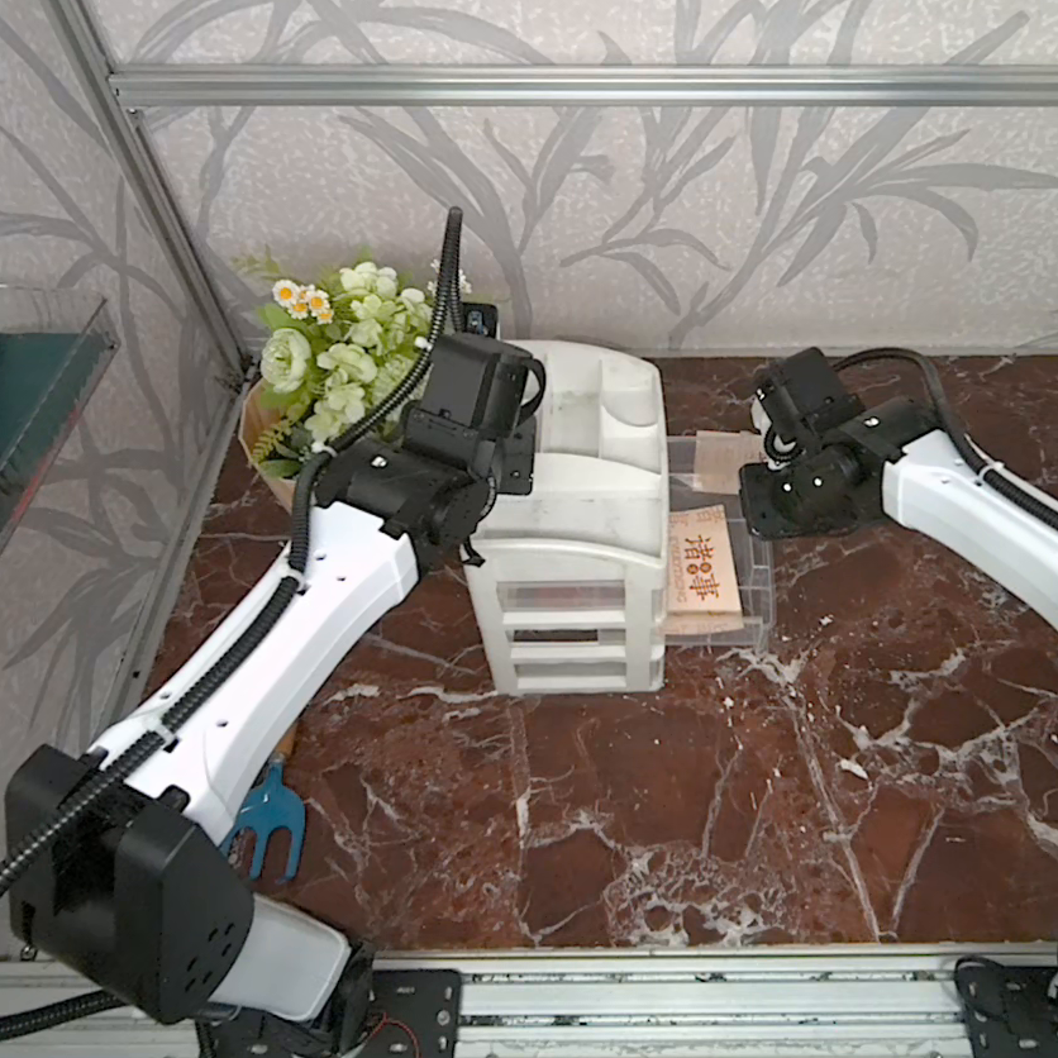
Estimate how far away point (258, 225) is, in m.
1.11
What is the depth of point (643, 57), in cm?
96.2
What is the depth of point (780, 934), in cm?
79.7
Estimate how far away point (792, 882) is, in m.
0.82
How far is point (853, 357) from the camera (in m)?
0.82
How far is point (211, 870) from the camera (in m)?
0.43
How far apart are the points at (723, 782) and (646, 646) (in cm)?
15.1
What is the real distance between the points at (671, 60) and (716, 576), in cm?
53.3
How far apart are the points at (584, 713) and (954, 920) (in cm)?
37.6
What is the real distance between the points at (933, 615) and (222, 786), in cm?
75.4
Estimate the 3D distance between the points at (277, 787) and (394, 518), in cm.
48.1
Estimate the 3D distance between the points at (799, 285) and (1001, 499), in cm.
65.8
